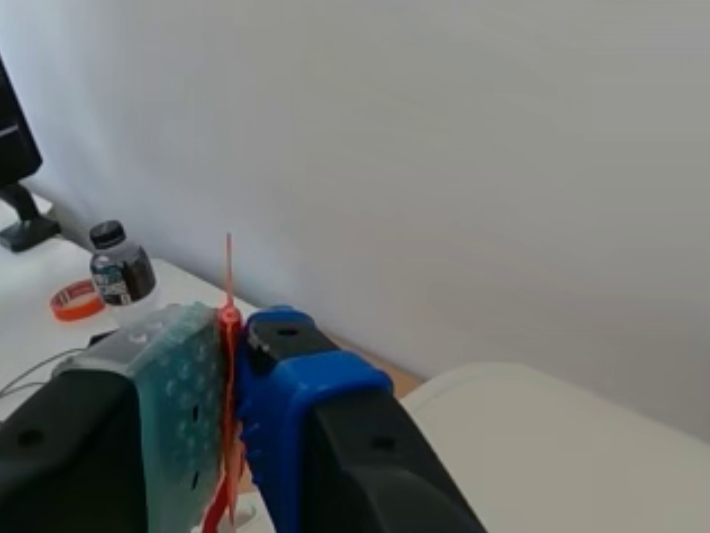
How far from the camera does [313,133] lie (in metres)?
0.975

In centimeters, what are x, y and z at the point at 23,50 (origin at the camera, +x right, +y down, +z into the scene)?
(-57.7, -37.5, 152.6)

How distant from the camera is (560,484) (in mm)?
543

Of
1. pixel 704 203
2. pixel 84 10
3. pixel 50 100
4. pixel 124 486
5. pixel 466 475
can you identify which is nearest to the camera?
pixel 124 486

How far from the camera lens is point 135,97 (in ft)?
4.173

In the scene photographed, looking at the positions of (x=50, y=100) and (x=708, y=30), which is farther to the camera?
(x=50, y=100)

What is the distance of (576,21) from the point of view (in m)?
0.654

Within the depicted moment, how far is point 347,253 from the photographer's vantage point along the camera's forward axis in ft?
3.374

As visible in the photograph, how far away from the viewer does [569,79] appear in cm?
68.3

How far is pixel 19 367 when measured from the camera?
1207 millimetres

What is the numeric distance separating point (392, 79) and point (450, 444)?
38.4 cm

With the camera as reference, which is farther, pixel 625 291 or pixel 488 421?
pixel 625 291

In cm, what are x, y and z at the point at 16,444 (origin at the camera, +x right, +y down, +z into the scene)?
(-3.4, 1.8, 8.7)

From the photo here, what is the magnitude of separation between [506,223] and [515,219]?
1.2 cm

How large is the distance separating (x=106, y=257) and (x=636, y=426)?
2.106 ft

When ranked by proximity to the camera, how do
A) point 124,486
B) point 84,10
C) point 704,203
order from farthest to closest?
point 84,10, point 704,203, point 124,486

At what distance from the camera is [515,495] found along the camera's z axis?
21.27 inches

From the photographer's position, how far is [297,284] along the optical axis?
1.151m

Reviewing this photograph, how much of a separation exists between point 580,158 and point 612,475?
271 millimetres

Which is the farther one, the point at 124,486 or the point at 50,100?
the point at 50,100

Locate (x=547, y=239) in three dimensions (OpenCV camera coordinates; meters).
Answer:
(0.166, -0.023, 0.774)

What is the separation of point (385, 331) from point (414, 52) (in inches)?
14.31

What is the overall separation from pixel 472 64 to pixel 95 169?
955 millimetres
